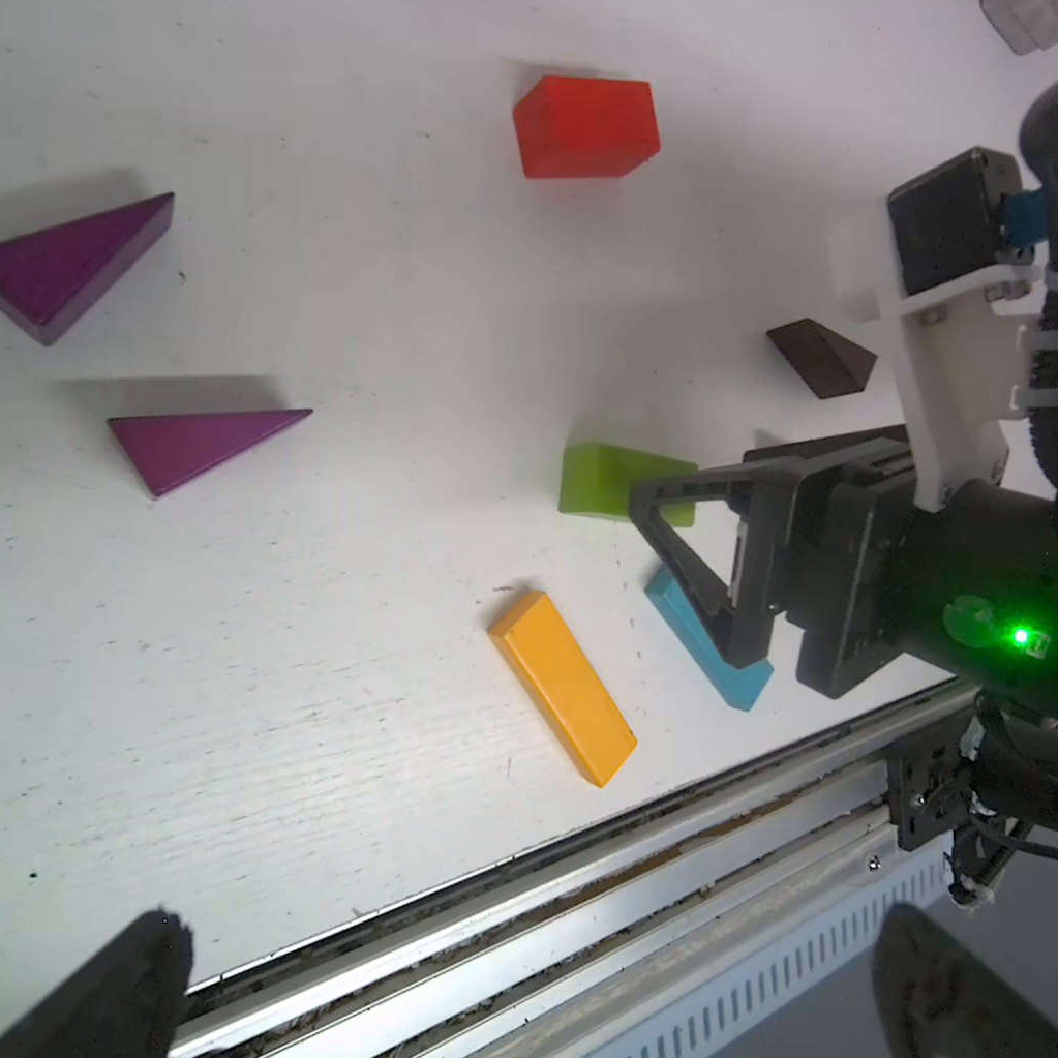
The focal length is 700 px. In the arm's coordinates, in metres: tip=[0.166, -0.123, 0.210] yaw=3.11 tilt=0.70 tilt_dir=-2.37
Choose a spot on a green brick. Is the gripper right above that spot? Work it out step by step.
Green brick: at (601, 471)
Spot straight below the gripper: (266, 698)
Error right in the picture ≈ 0.141 m
Error up in the picture ≈ 0.088 m
Picture right, in the arm's axes = (cos(yaw), sin(yaw)) = (cos(3.11), sin(3.11)) = (-1.000, 0.032)
Picture up, in the arm's axes = (-sin(yaw), cos(yaw)) = (-0.032, -1.000)
Move = error right × picture right + error up × picture up = 0.141 × (-1.000, 0.032) + 0.088 × (-0.032, -1.000) = (-0.144, -0.083) m
Goal = tip + move = (0.166, -0.123) + (-0.144, -0.083) = (0.022, -0.206) m
Distance to move = √((-0.144)² + (-0.083)²) = 0.166 m
Lined up (within 0.02 m)? 0.166 ≥ 0.02, so no
